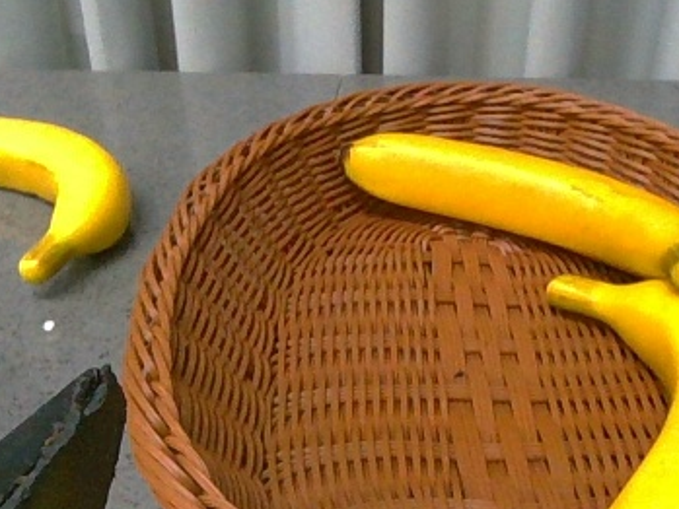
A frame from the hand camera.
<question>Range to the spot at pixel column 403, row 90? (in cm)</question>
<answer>about 42.7 cm</answer>
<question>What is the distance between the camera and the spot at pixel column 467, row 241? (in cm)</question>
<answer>about 40.0 cm</answer>
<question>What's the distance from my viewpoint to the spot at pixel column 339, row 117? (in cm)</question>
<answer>about 40.9 cm</answer>
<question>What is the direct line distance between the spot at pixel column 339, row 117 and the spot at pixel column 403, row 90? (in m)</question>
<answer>about 0.044 m</answer>
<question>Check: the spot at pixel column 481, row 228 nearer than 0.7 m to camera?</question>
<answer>yes</answer>
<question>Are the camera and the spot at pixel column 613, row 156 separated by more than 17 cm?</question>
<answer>yes</answer>
